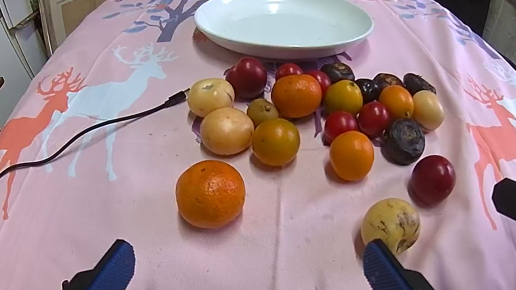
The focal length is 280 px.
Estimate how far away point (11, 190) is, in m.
0.212
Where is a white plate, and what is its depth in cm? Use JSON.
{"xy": [275, 21], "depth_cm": 38.5}
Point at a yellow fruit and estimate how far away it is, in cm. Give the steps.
Position in the image: (225, 130)
Edges: (225, 108), (229, 155)
Size in pixels = √((229 − 225)² + (155 − 108)²) = 47 px
Real size ≈ 3.9 cm
Depth = focal length × real size ÷ size in pixels = 280 × 3.9 ÷ 47 = 23.2 cm
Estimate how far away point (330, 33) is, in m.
0.356
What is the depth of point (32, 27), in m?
1.000
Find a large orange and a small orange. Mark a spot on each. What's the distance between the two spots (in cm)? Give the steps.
Large orange: pixel (210, 188), depth ≈ 16.8 cm
Small orange: pixel (351, 150), depth ≈ 19.3 cm
Difference across the image ≈ 10.1 cm
Depth difference = 19.3 − 16.8 = 2.5 cm
Straight-line distance = √(difference across the image² + depth difference²) = √(10.1² + 2.5²) = 10.4 cm
